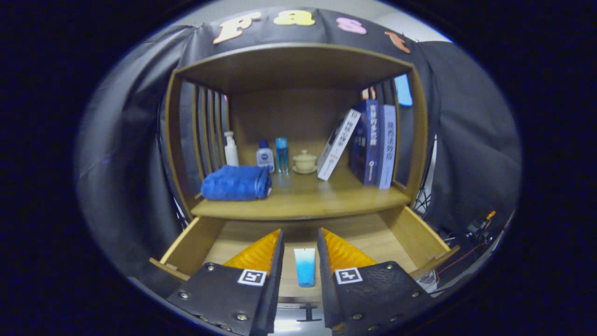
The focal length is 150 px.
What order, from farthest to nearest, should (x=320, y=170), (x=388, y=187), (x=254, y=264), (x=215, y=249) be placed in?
(x=320, y=170), (x=388, y=187), (x=215, y=249), (x=254, y=264)

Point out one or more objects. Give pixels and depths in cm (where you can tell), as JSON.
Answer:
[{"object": "countertop", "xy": [303, 200], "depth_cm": 34.9}, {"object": "small blue tube", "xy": [306, 266]}, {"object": "lidded cup", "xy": [304, 161], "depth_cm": 51.7}, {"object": "folded blue towel", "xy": [236, 183], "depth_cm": 33.9}, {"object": "open drawer", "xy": [410, 234], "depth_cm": 26.4}]

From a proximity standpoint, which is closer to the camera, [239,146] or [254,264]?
[254,264]

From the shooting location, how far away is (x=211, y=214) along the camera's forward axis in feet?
0.955

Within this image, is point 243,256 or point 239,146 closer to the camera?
point 243,256

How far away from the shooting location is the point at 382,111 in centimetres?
32.6

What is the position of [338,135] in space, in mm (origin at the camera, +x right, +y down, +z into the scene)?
(106, -129, 421)

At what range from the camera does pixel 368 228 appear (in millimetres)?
374

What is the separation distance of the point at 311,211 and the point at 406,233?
0.246 meters

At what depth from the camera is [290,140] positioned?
592 mm

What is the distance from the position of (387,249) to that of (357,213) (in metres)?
0.147

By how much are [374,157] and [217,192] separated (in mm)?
420

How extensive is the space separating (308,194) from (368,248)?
21.9 cm

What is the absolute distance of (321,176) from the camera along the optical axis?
1.541ft

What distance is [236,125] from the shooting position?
55.0 centimetres

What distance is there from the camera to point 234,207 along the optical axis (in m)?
0.321

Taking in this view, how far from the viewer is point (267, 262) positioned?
0.280 feet

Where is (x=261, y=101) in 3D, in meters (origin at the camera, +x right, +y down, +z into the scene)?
(-0.162, -0.329, 0.527)
